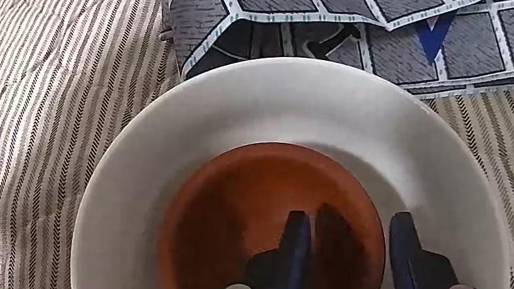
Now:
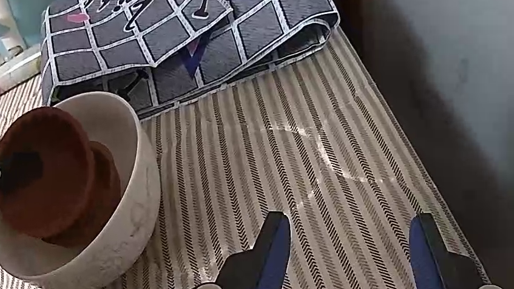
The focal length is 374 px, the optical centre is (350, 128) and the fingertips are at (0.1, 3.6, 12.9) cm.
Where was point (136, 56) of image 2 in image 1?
[357, 1]
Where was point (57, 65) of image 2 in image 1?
out of view
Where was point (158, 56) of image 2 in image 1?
[393, 15]
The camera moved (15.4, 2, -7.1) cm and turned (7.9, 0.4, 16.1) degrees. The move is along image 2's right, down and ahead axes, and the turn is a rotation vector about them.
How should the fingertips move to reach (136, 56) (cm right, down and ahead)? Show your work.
In image 1: (357, 1)
Lens distortion: too large to triangulate
Depth: about 25.2 cm
Right of the camera: about -16.5 cm
Down from the camera: about -5.6 cm
From the fingertips = (right, down, depth) - fingertips = (-16.5, -5.6, 25.2) - (0.1, 3.6, 12.9) = (-16.6, -9.2, 12.3) cm
Would closing now pinch that exact spot? no
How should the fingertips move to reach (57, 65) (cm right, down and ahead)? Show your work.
In image 1: out of view, so can't triangulate
Depth: about 20.9 cm
Right of the camera: about -21.4 cm
Down from the camera: about -4.6 cm
From the fingertips = (right, down, depth) - fingertips = (-21.4, -4.6, 20.9) - (0.1, 3.6, 12.9) = (-21.5, -8.2, 8.0) cm
Would closing now pinch that exact spot? no
